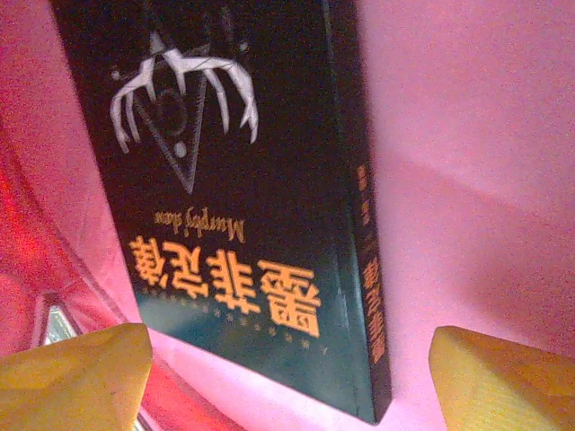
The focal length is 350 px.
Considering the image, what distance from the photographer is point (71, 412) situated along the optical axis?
6.3cm

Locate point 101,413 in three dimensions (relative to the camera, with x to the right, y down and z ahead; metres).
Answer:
(-0.038, 0.041, 0.072)

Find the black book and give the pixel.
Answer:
(225, 207)

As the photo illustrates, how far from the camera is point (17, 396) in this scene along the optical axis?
0.062m

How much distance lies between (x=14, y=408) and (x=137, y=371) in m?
0.031

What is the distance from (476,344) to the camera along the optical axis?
7.9 cm

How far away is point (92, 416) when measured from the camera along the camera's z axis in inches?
2.73

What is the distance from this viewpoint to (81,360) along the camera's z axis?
0.071 m

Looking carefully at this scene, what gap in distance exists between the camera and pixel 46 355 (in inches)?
2.91

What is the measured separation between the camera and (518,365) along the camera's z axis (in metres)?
0.071

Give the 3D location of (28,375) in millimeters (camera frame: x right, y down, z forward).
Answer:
(-52, 33, 71)

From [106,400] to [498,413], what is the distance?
79 mm

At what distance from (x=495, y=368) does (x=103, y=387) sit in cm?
7.9

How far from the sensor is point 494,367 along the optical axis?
6.9 cm
